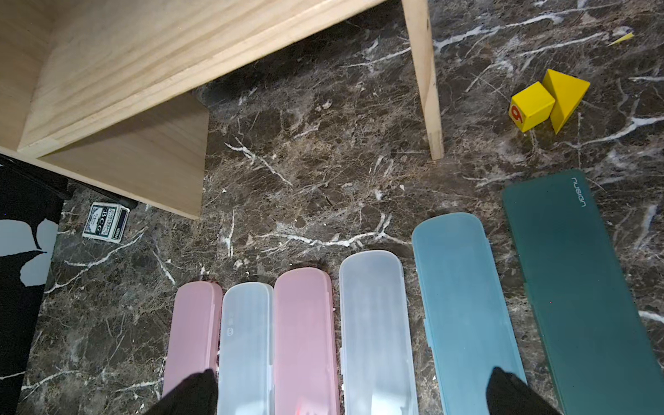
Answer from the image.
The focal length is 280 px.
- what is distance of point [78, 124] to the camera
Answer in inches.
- Approx. 10 inches.
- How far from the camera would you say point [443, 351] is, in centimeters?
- Approx. 27 centimeters.
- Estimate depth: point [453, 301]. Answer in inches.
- Approx. 11 inches.
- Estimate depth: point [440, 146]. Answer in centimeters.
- Approx. 31 centimeters.
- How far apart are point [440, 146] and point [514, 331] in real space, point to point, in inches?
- Approx. 8 inches.
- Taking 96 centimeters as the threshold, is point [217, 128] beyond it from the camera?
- No.
